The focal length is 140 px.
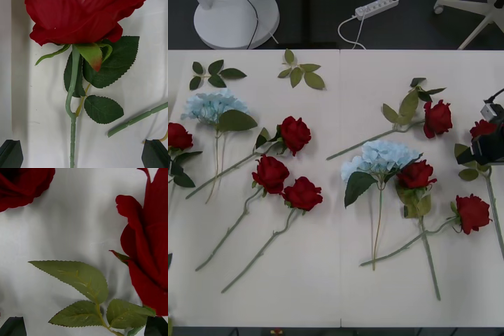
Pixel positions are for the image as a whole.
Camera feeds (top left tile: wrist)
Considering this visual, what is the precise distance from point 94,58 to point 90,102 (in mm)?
78

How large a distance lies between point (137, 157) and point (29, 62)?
19.5cm

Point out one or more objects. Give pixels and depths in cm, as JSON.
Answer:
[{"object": "stem", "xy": [72, 131], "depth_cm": 18.1}]

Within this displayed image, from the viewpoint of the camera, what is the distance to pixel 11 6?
0.132m

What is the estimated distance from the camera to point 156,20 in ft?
0.455

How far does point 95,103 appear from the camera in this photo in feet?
0.520

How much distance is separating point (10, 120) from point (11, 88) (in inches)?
1.79

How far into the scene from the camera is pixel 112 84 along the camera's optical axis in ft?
0.534

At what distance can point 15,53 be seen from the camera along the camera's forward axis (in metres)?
0.149

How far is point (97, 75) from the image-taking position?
14.1cm

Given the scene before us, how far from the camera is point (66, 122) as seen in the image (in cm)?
18.0

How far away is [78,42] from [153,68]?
10.3 cm

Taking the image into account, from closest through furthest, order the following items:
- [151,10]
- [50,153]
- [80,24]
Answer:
[80,24] < [151,10] < [50,153]

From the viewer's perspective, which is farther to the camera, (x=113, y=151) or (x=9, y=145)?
(x=113, y=151)

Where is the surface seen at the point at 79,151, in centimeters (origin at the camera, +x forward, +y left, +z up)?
(19.7, 0.7, -9.5)

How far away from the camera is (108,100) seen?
0.523ft

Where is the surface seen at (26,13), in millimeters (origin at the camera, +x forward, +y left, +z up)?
(134, 58, 72)

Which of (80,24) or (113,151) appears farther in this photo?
(113,151)
